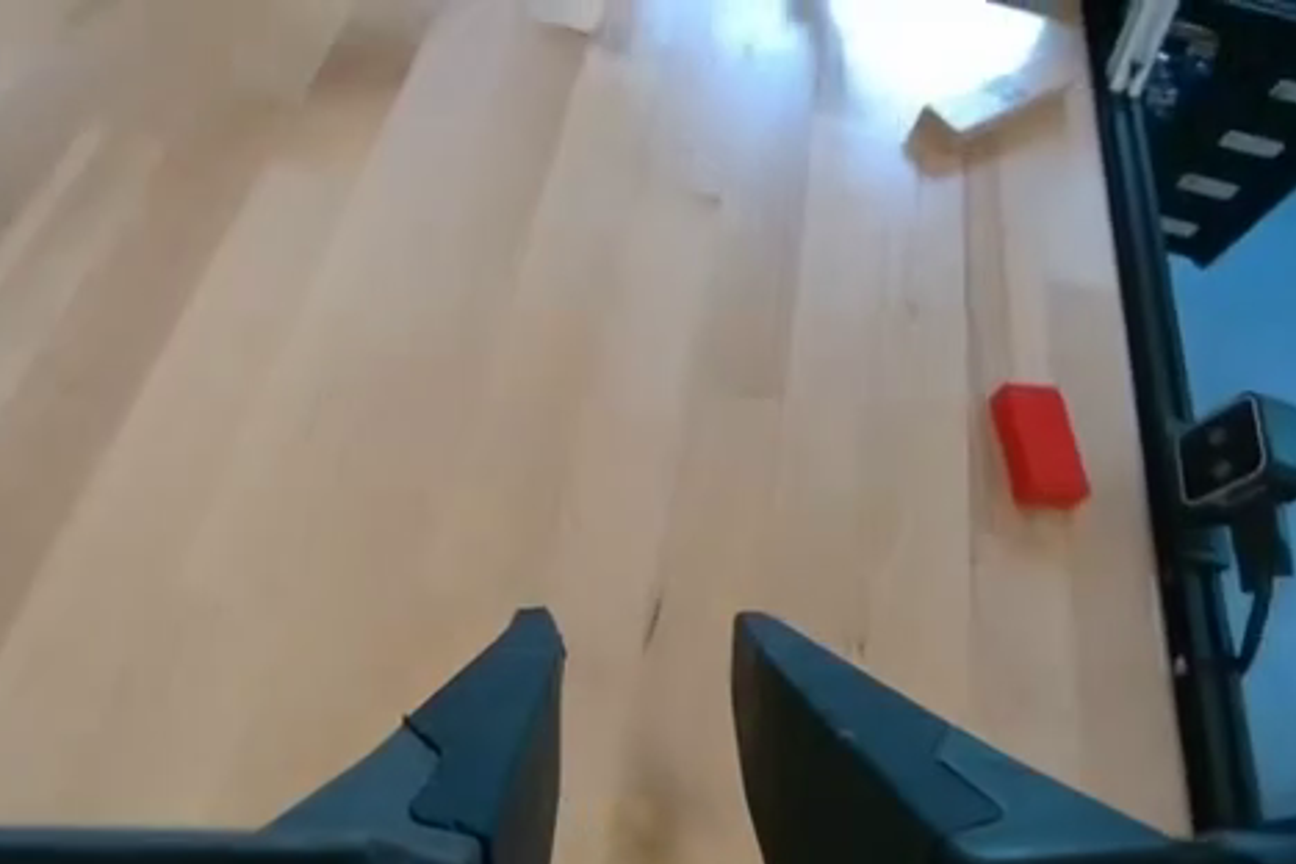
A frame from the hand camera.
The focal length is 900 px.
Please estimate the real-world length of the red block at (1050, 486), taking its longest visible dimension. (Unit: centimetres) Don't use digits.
Seven centimetres.

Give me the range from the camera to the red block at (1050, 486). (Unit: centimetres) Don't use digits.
Forty-two centimetres.

